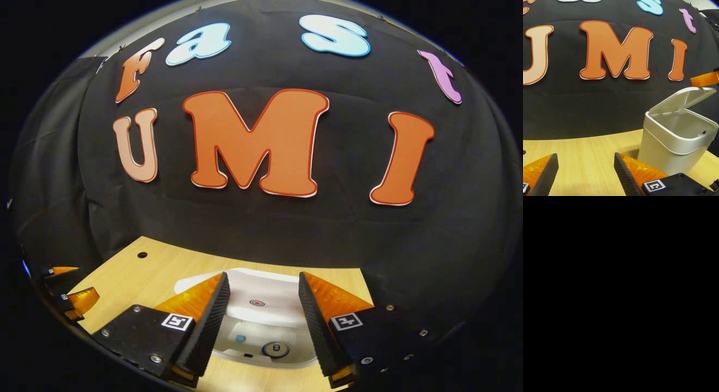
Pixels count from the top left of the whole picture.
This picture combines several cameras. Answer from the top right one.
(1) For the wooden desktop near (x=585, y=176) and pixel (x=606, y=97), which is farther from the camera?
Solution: pixel (x=606, y=97)
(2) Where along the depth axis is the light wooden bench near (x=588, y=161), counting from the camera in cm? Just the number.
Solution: 44.2
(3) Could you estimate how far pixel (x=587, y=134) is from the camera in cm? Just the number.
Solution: 62.2
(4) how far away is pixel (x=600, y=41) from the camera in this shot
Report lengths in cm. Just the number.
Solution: 46.5
